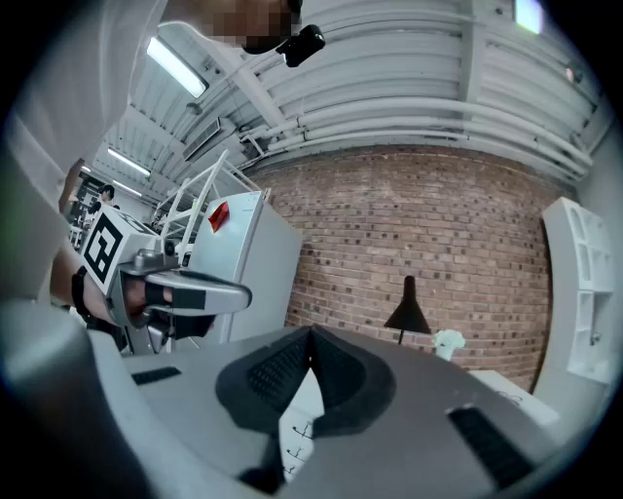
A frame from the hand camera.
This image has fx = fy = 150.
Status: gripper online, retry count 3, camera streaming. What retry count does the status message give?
3 retries

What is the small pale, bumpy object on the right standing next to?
The black desk lamp

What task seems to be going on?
A person seems to be using hand-held grippers, with one gripping a white strip that has black marks on it.

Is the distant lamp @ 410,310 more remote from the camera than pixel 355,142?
no

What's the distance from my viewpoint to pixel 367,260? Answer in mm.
968 mm

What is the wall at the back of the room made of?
Brown brick

